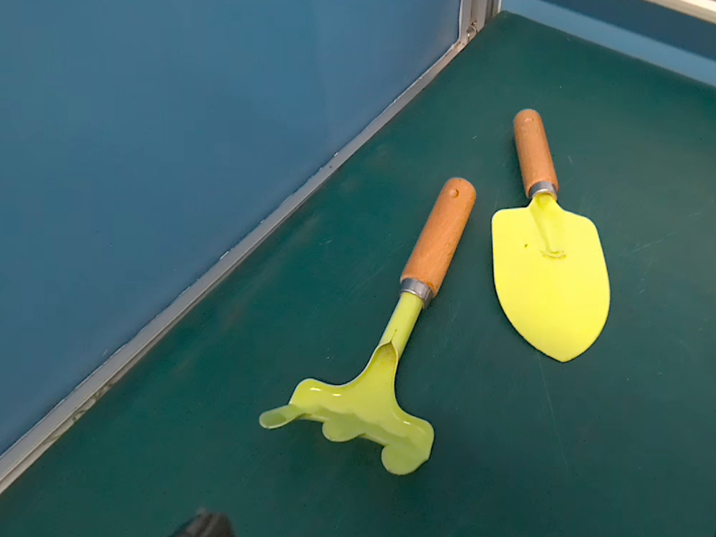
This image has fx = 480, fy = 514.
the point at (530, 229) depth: 0.29 meters
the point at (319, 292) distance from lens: 0.29 meters
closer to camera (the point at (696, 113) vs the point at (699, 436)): The point at (699, 436)
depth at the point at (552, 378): 0.24 meters
